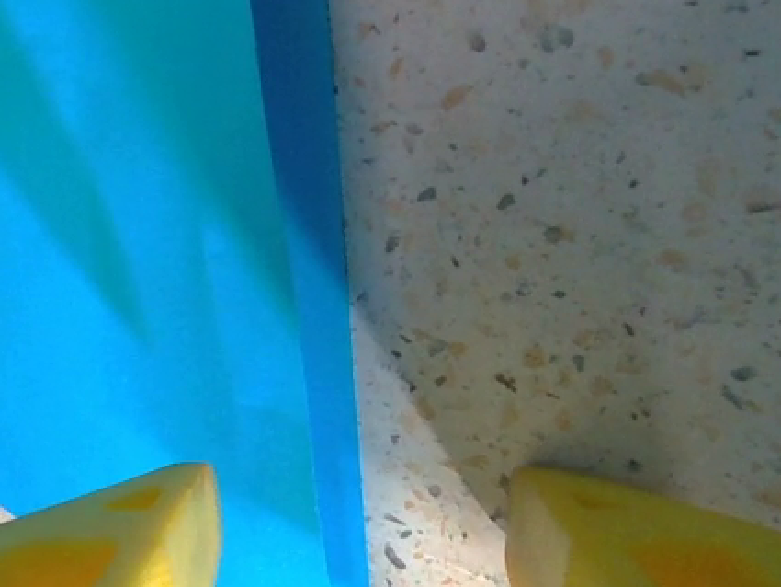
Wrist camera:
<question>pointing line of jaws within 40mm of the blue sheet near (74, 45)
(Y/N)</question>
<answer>N</answer>
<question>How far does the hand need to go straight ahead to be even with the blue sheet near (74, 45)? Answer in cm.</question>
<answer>Approx. 4.3cm.</answer>
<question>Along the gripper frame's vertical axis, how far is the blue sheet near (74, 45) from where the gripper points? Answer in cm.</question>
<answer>4.9cm up.</answer>
